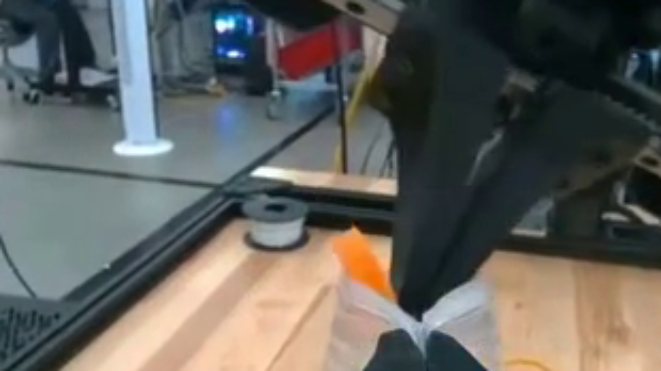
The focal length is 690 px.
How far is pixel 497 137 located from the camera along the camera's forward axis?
19.6cm

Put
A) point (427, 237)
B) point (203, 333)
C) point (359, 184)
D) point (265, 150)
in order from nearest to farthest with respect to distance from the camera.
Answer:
point (427, 237)
point (203, 333)
point (359, 184)
point (265, 150)

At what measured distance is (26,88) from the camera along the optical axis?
15.089 feet

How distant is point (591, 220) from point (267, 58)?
3936 millimetres

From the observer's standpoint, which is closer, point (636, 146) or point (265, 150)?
point (636, 146)

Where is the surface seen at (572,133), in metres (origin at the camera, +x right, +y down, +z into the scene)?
(0.066, -0.014, 0.186)

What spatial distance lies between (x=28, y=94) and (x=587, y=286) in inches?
181.35

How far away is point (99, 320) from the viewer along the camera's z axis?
53.8cm

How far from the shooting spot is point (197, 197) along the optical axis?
307.4 centimetres

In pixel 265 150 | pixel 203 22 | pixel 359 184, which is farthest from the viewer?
pixel 203 22

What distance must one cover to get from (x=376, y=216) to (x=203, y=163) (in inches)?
112.97

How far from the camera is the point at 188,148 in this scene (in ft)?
12.341

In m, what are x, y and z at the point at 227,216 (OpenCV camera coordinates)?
(-0.110, 0.035, 0.750)

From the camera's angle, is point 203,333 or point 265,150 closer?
point 203,333

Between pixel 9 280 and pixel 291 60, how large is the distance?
2.185 m

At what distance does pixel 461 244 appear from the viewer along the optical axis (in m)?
0.182

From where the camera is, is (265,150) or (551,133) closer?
(551,133)

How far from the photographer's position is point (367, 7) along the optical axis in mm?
204

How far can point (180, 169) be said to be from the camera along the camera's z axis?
3438 mm

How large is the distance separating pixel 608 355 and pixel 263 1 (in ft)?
1.368

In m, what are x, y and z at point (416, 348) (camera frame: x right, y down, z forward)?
(0.013, 0.024, 0.098)

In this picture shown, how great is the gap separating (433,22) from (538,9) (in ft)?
0.090

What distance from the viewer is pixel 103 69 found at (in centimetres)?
446.0
